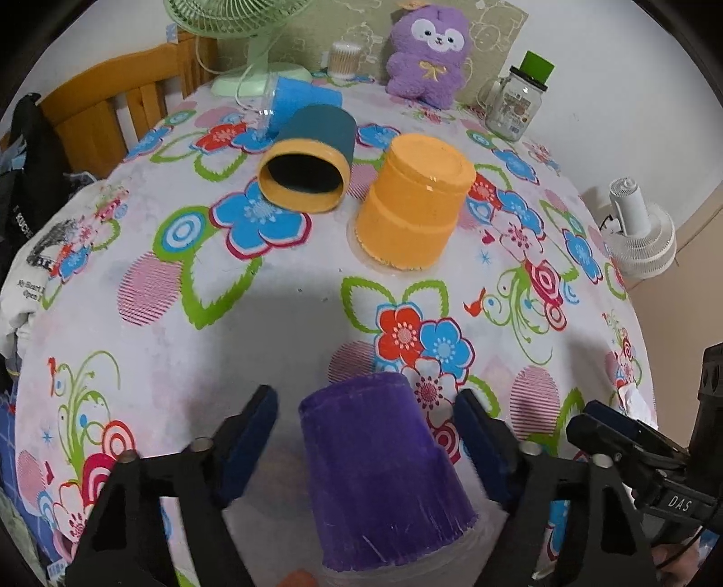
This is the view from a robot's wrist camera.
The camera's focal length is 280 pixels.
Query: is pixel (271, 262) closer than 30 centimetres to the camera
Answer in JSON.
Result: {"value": true}
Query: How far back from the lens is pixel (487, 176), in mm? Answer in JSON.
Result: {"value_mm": 288}
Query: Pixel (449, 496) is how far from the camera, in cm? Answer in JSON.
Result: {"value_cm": 7.7}
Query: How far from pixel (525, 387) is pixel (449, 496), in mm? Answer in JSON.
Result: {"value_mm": 131}
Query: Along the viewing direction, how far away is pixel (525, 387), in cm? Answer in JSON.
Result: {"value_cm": 17.3}
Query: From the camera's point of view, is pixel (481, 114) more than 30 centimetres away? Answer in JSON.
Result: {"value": true}
